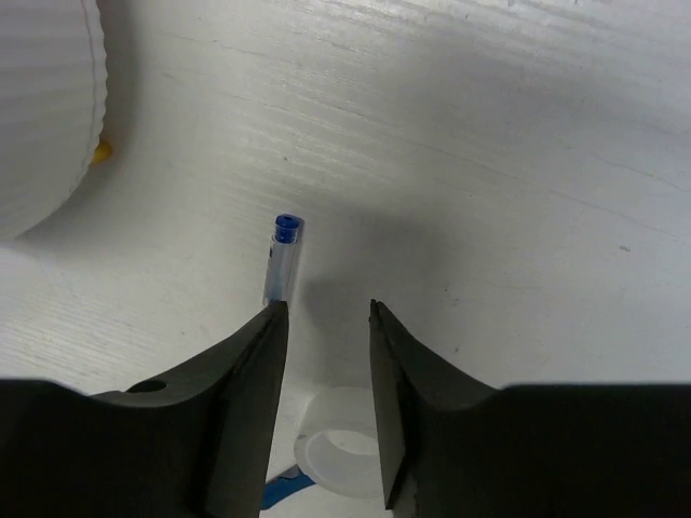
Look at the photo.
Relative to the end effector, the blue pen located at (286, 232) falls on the left.
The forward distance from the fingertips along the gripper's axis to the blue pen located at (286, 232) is 1 in.
